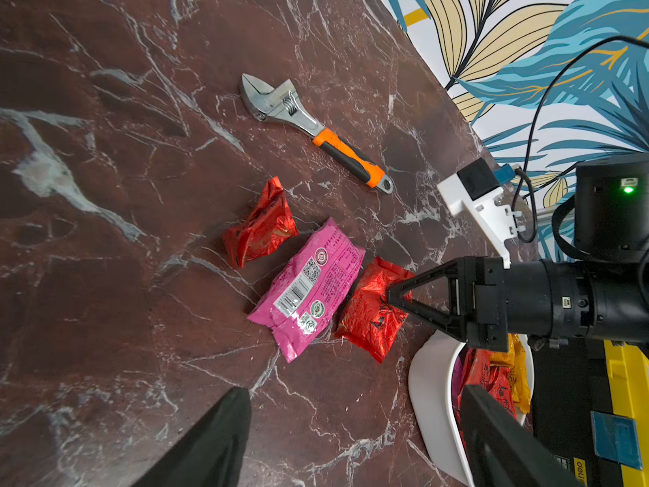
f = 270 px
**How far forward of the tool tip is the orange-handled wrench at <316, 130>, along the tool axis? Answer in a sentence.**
In the gripper's forward direction, the gap from the tips to the orange-handled wrench at <316, 130> measures 24.7 cm.

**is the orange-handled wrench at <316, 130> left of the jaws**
yes

